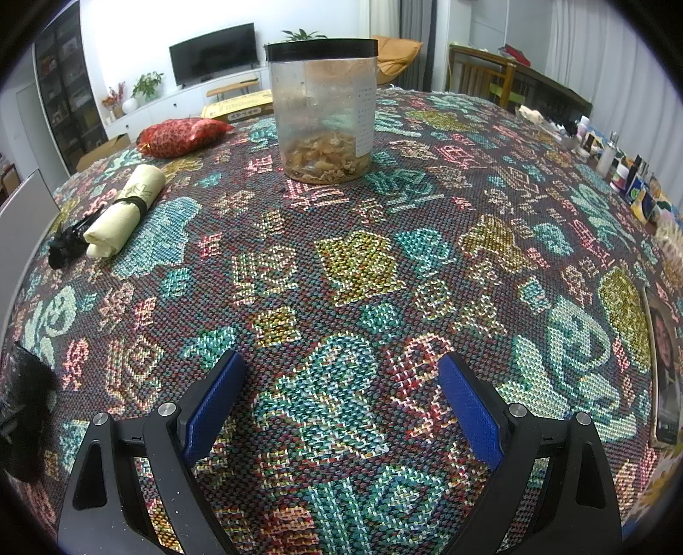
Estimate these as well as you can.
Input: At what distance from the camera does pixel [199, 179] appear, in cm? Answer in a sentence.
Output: Looking through the camera, pixel [199, 179] is about 22.7 centimeters away.
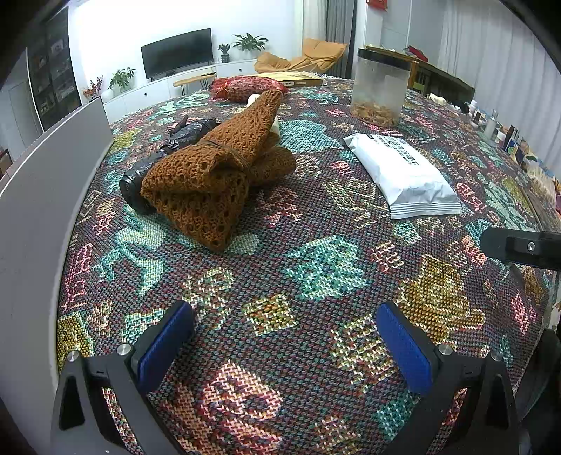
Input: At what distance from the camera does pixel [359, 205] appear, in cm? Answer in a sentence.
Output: Looking through the camera, pixel [359, 205] is about 16.3 centimeters away.
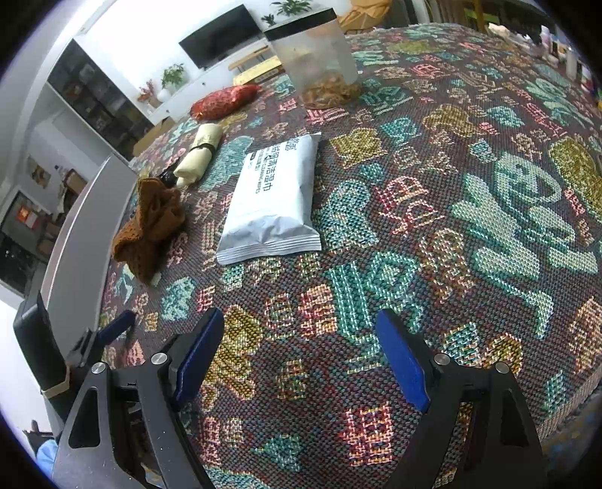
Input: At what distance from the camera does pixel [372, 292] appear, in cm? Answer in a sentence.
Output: Looking through the camera, pixel [372, 292] is about 12.9 centimeters away.
